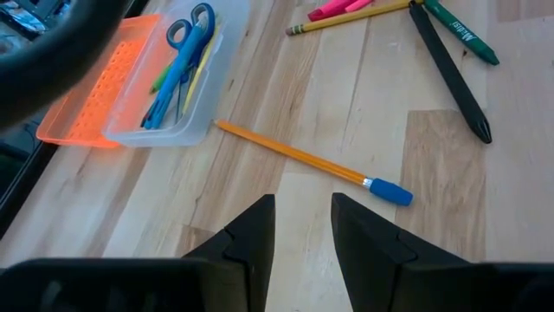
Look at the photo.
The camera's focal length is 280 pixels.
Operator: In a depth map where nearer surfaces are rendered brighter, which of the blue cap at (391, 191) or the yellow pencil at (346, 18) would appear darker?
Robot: the yellow pencil
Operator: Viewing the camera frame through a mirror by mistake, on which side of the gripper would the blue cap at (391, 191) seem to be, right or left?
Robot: left
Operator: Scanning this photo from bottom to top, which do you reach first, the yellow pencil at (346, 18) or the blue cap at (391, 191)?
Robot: the blue cap
